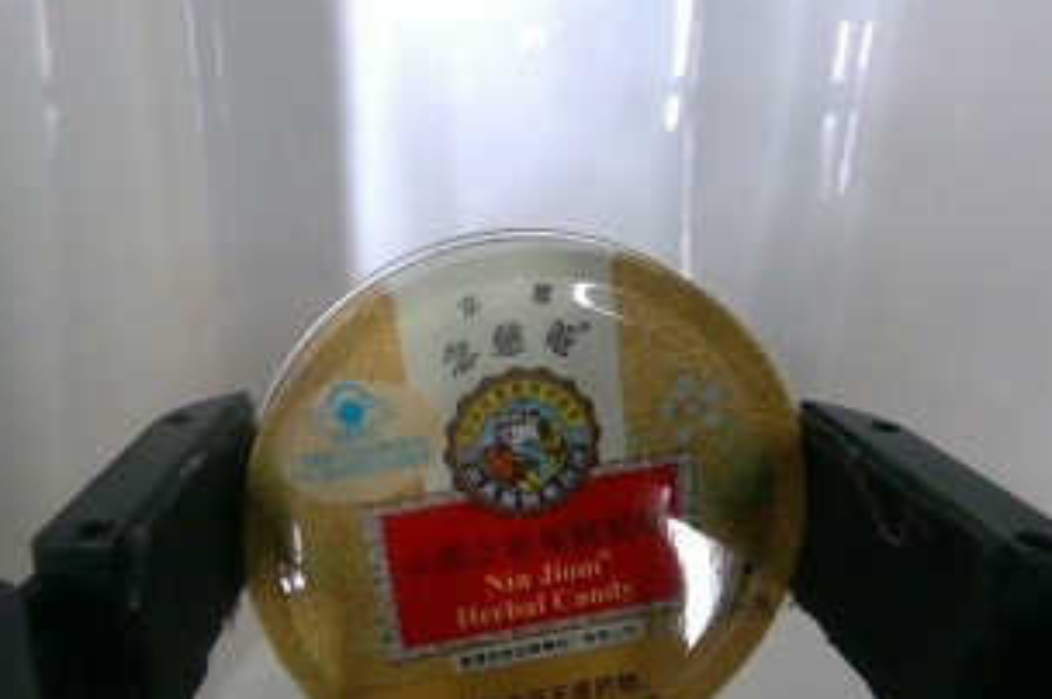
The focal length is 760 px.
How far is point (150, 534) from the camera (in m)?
0.069
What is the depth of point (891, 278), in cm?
19.2
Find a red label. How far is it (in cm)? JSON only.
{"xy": [489, 572], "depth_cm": 8.8}
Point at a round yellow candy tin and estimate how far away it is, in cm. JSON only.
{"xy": [527, 510], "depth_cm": 8.6}
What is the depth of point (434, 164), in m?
0.174
